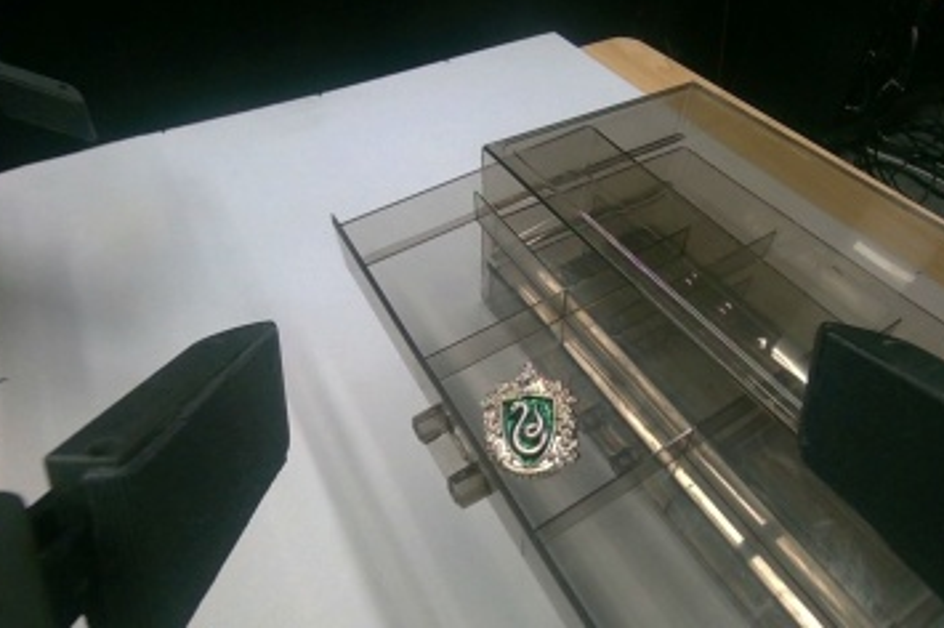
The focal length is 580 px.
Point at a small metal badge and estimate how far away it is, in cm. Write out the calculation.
Position in the image: (530, 416)
Edges: (485, 419), (573, 419)
Span in pixels = 573 - 485 = 88 px
Physical span ≈ 3.0 cm
Depth = focal length · physical span / span in pixels = 580 · 3.0 / 88 = 19.8 cm
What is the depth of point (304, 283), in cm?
35.0
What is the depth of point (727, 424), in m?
0.190
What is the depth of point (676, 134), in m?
0.316
